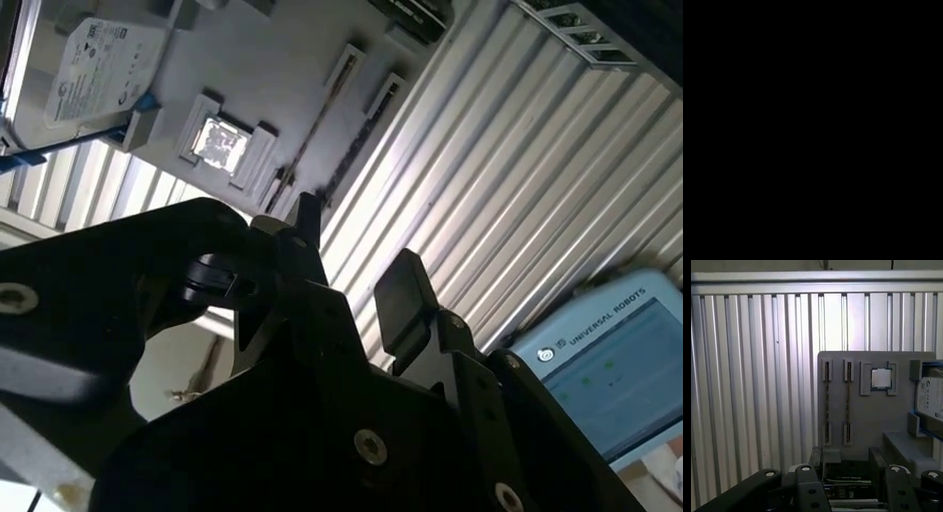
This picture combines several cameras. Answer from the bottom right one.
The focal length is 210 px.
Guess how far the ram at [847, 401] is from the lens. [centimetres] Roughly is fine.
36 cm
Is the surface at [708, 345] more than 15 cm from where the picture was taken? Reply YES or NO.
YES
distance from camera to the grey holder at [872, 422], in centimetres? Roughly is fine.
36 cm
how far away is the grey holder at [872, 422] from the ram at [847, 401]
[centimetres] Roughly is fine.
6 cm
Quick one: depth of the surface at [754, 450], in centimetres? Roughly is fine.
38 cm
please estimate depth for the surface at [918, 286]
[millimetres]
343 mm
